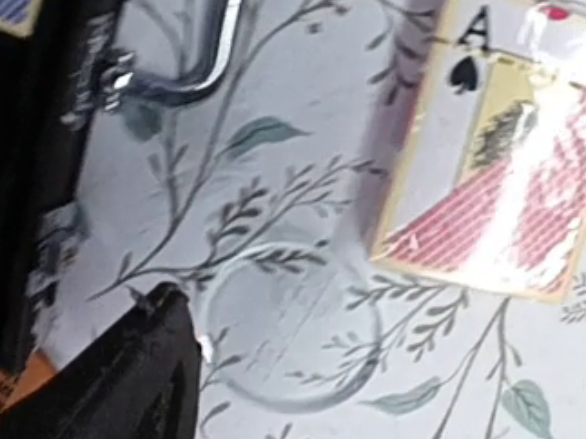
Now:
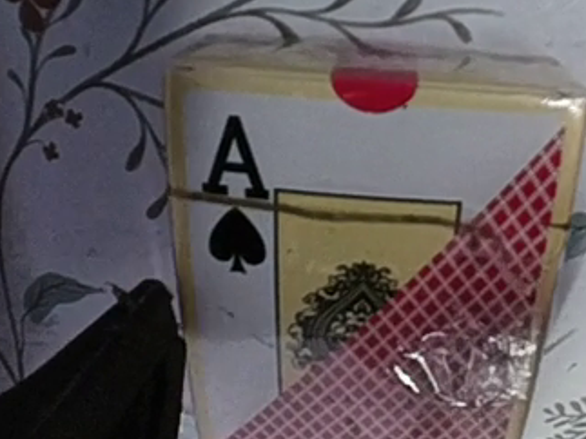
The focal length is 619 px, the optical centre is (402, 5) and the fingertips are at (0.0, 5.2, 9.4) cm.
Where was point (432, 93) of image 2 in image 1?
[577, 17]
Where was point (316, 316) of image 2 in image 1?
[494, 131]
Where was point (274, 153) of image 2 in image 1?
[501, 29]
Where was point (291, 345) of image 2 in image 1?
[473, 150]
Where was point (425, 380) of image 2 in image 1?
[540, 191]
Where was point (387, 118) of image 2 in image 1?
[559, 25]
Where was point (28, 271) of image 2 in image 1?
[247, 114]
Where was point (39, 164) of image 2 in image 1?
[299, 35]
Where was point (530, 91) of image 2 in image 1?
out of view
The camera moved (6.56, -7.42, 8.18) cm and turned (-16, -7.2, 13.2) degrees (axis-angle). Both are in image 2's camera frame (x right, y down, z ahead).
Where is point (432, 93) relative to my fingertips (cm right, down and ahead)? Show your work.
Match in image 1: (577, 17)
Lens distortion: small
Without the rotation = (577, 17) rotated by (16, 7.2, -13.2) degrees = (651, -216)
Shift in y = -216 - 93 = -309 px
Pixels from centre = -216 - 5 = -221 px
Depth = (focal length * move down - pixels from centre * move ahead) / shift = (619 * (-7.42) - (-221) * 8.18) / (-309) = (-4592.98 - (-1807.78)) / (-309) = -2785.2 / (-309) = 9.0 cm
Right of the camera = (x - centre x) * depth / focal length = (432 - 402) * 9.0 / 619 = 0.4 cm
Down from the camera = (y - centre y) * depth / focal length = (93 - 5) * 9.0 / 619 = 1.3 cm
From the fingertips = (right, down, depth) - fingertips = (0.4, 1.3, 9.0) - (0.0, 5.2, 9.4) = (0.4, -3.9, -0.4) cm
Between the fingers? no
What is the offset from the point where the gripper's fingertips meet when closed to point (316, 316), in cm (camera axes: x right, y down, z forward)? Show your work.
Match in image 1: (494, 131)
Lens distortion: large, but it mostly cancels out here
Without the rotation = (494, 131) rotated by (16, 7.2, -13.2) degrees = (581, -75)
Shift in y = -75 - 316 = -391 px
Pixels from centre = -75 - 5 = -80 px
Depth = (focal length * move down - pixels from centre * move ahead) / shift = (619 * (-7.42) - (-80) * 8.18) / (-391) = (-4592.98 - (-654.4)) / (-391) = -3938.58 / (-391) = 10.1 cm
Right of the camera: about -1.5 cm
Down from the camera: about 5.6 cm
From the fingertips = (right, down, depth) - fingertips = (-1.5, 5.6, 10.1) - (0.0, 5.2, 9.4) = (-1.5, 0.4, 0.7) cm
Between the fingers? yes
